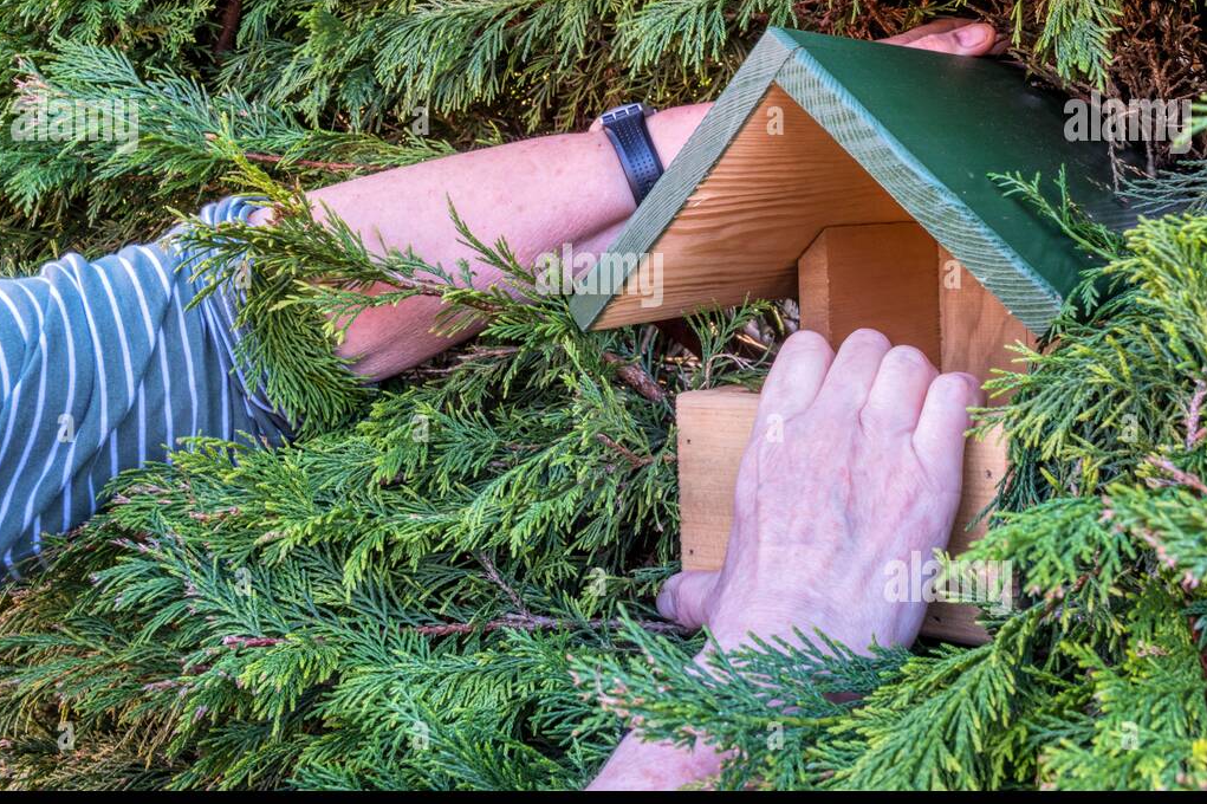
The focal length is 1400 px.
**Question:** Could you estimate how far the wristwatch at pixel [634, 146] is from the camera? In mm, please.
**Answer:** Depth: 662 millimeters.

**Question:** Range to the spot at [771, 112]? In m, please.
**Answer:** I'd estimate 0.49 meters.

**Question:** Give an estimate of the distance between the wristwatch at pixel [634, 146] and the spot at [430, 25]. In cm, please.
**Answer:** Looks like 13 centimeters.

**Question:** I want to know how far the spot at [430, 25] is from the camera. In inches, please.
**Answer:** Roughly 28 inches from the viewpoint.

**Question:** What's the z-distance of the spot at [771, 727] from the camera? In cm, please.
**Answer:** The camera is 43 centimeters from the spot at [771, 727].

